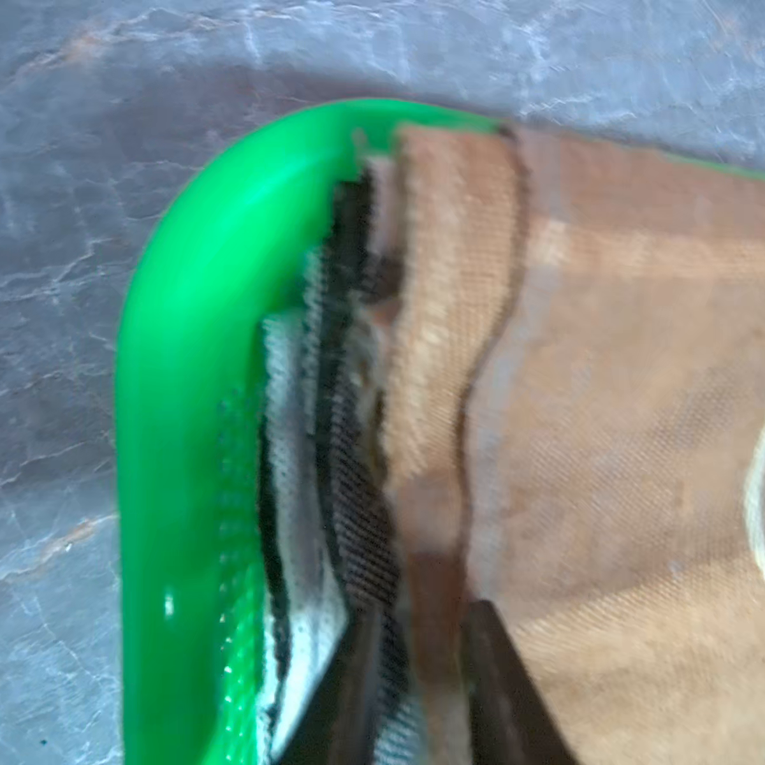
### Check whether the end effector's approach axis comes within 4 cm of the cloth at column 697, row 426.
Nope.

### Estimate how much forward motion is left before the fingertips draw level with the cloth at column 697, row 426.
4.6 cm.

